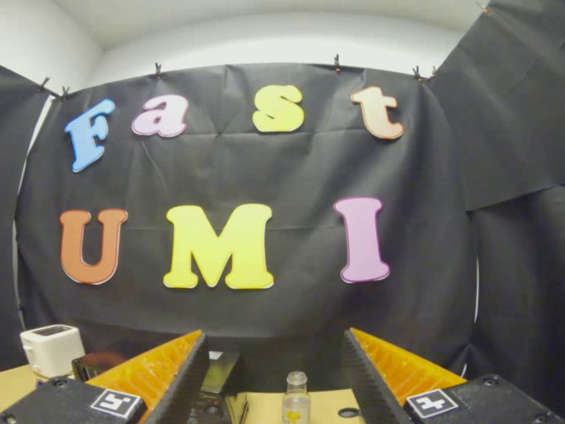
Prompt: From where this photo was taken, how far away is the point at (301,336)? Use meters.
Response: ~0.740 m

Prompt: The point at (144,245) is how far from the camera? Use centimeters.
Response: ~81.4 cm

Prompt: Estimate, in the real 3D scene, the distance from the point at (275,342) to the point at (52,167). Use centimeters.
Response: ~113.0 cm

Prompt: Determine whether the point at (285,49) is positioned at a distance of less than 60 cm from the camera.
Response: no

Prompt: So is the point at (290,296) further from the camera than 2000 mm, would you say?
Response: no

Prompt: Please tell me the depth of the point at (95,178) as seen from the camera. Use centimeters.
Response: ~84.9 cm

